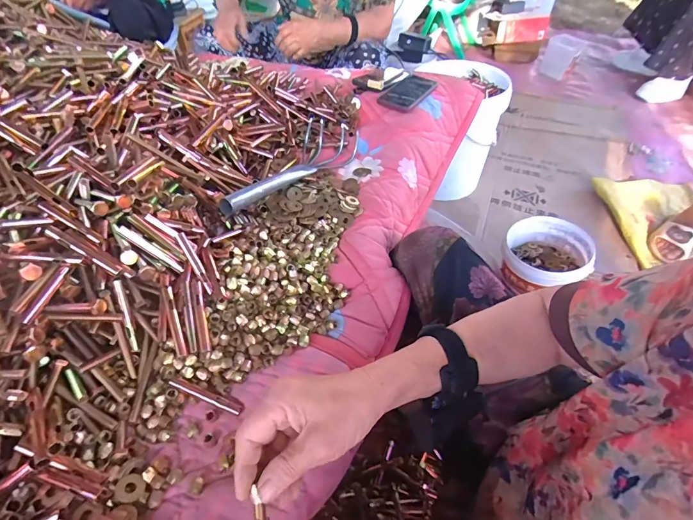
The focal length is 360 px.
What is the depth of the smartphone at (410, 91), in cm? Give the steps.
Opposite edges: (377, 101), (436, 83)
Real size parallel to the image plane ~ 13.6 cm
Apparent size = sqrt((436 - 377)**2 + (101 - 83)**2) = 62 px
Distance = focal length * real size / apparent size = 360 * 13.6 / 62 = 79.0 cm
